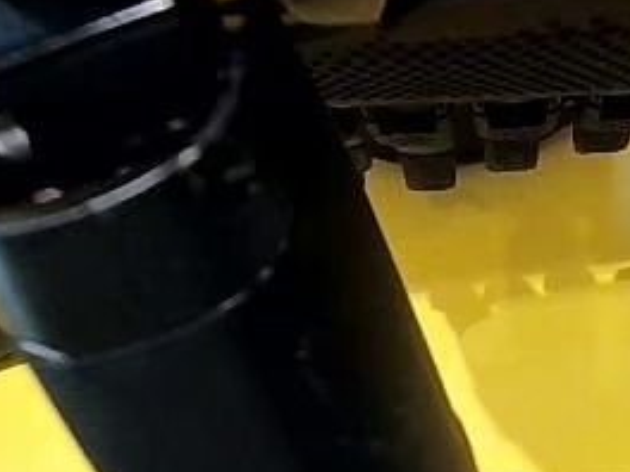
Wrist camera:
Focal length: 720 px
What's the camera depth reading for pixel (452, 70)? 7.4 cm.
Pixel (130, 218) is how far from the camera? 5.5 cm.
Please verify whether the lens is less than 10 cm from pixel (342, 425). Yes.
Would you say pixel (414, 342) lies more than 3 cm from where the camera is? Yes.
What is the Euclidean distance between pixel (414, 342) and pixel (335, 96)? 2.9 cm.
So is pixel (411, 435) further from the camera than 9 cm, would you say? No.
